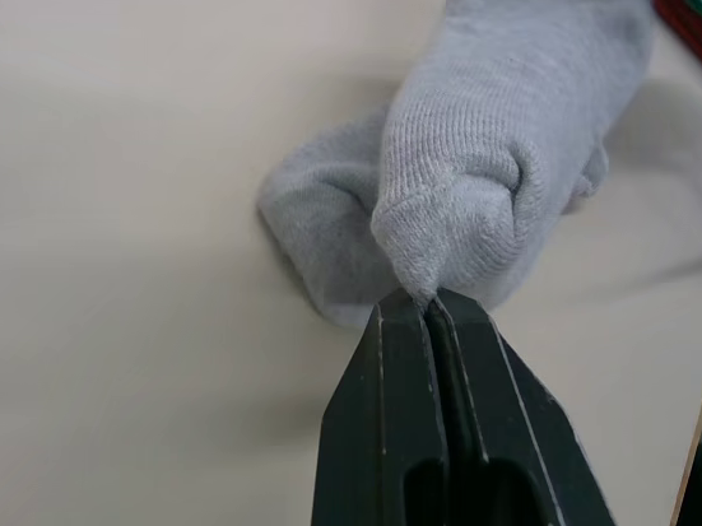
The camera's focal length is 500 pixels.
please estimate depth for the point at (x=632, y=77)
I'd say 17.0 cm.
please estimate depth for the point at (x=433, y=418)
I'd say 6.1 cm.
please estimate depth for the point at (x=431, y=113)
I'd say 10.7 cm.
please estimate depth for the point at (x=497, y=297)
I'd say 11.1 cm.
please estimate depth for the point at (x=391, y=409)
I'd say 6.2 cm.
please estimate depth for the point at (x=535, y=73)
I'd say 13.2 cm.
